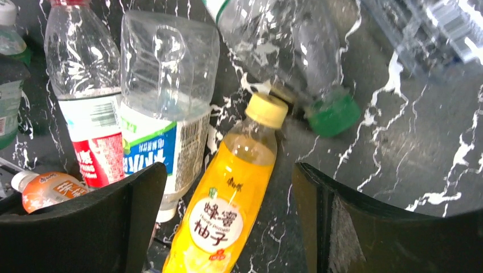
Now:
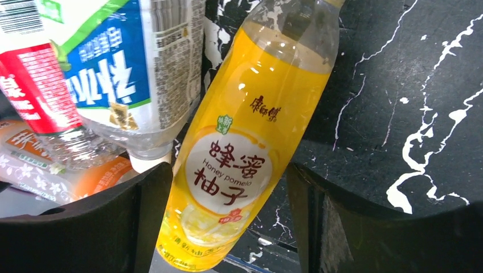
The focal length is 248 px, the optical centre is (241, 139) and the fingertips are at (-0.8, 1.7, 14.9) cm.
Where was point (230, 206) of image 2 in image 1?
[217, 246]
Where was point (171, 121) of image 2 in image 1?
[181, 186]
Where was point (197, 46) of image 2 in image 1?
[202, 143]
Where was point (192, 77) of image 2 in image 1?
[197, 160]
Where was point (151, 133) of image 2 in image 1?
[169, 193]
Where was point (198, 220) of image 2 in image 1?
[195, 258]
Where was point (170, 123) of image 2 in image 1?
[180, 187]
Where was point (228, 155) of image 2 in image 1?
[215, 211]
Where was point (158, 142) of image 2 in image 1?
[171, 199]
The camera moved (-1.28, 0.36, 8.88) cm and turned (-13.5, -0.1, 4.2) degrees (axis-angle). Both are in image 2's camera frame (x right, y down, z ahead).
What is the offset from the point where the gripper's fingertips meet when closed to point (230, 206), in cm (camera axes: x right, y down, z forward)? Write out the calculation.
In image 1: (217, 246)
Lens distortion: small
Corrected for the turn = (217, 246) rotated by (13.5, 0.1, -4.2) degrees = (224, 183)
Disparity in y = 183 − 206 = -23 px
Pixels from centre = 183 − 139 = 44 px
Depth = (focal length × move down − pixels from centre × move ahead) ÷ disparity = (248 × 0.36 − 44 × 8.88) ÷ (-23) = (89.28 − 390.72) ÷ (-23) = -301.44 ÷ (-23) = 13.1 cm
Right of the camera = (x − centre x) × depth ÷ focal length = (230 − 241) × 13.1 ÷ 248 = -0.6 cm
Down from the camera = (y − centre y) × depth ÷ focal length = (206 − 139) × 13.1 ÷ 248 = 3.5 cm
From the fingertips = (right, down, depth) − fingertips = (-0.6, 3.5, 13.1) − (-0.8, 1.7, 14.9) = (0.2, 1.8, -1.8) cm
Would the fingertips close on that exact spot? maybe
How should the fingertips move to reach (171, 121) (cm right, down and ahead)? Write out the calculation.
In image 1: (181, 186)
Lens distortion: small
Corrected for the turn = (181, 186) rotated by (13.5, 0.1, -4.2) degrees = (184, 131)
Disparity in x = 184 − 171 = 13 px
Pixels from centre = 184 − 241 = -57 px
Depth = (focal length × move right − pixels from centre × move ahead) ÷ disparity = (248 × (-1.28) − (-57) × 8.88) ÷ 13 = (-317.44 − (-506.16)) ÷ 13 = 188.72 ÷ 13 = 14.5 cm
Right of the camera = (x − centre x) × depth ÷ focal length = (171 − 241) × 14.5 ÷ 248 = -4.1 cm
Down from the camera = (y − centre y) × depth ÷ focal length = (121 − 139) × 14.5 ÷ 248 = -1.1 cm
From the fingertips = (right, down, depth) − fingertips = (-4.1, -1.1, 14.5) − (-0.8, 1.7, 14.9) = (-3.3, -2.8, -0.4) cm
Would the fingertips close on that exact spot? no
